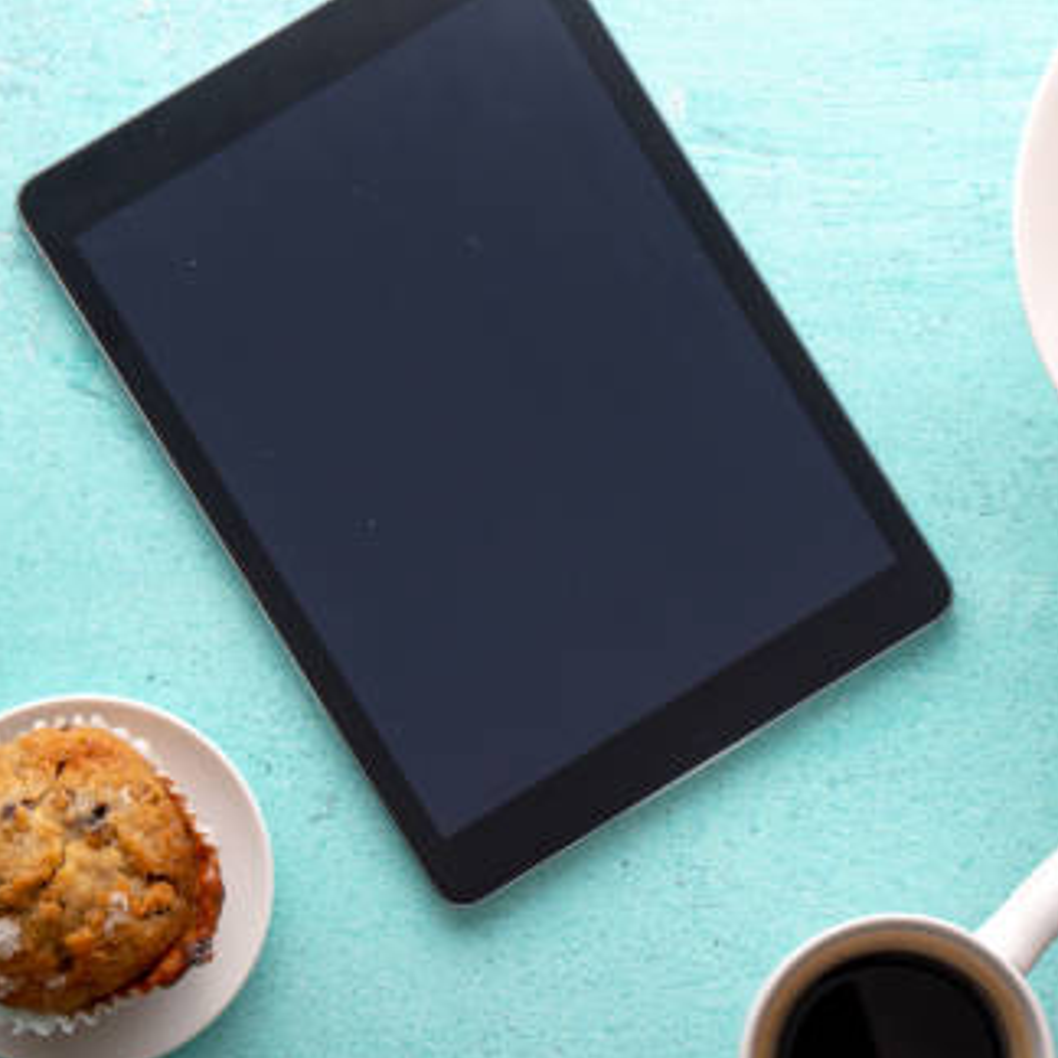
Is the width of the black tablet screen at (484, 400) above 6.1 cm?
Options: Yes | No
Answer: Yes
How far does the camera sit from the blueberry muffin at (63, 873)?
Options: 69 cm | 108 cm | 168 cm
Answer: 69 cm
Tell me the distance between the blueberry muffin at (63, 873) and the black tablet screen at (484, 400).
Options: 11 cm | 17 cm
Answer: 17 cm
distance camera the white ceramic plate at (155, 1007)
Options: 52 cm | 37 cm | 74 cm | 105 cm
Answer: 74 cm
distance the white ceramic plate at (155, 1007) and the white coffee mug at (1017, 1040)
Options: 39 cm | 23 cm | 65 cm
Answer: 23 cm
